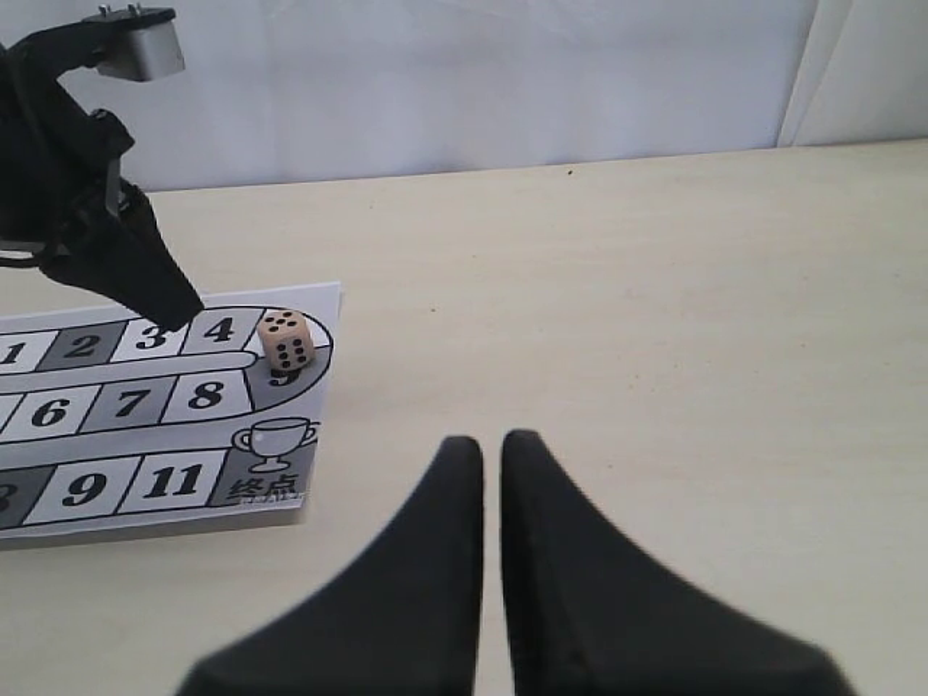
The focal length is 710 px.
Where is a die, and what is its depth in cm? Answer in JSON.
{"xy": [287, 347], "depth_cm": 43.4}
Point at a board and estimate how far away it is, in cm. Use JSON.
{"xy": [137, 424], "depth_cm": 41.5}
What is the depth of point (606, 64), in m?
0.627
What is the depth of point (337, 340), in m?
0.470
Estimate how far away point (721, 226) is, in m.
0.561
